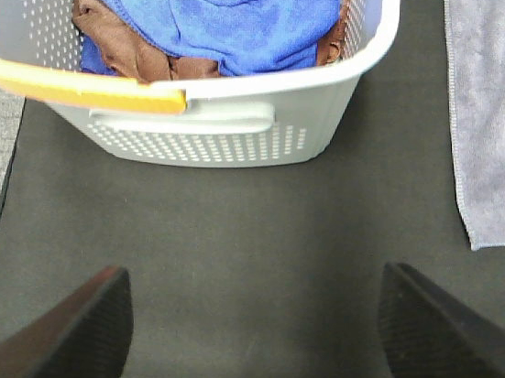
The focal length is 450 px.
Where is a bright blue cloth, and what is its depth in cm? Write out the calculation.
Pixel: (252, 25)
Opposite edges: (131, 27), (331, 27)
Span in the image = 331 − 131 = 200 px
True span ≈ 17.7 cm
Distance = focal length × true span / span in the image = 450 × 17.7 / 200 = 39.8 cm
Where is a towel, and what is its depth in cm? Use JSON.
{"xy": [497, 24], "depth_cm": 46.4}
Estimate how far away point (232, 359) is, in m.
0.39
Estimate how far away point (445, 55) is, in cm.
45.8
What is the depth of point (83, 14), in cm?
40.1
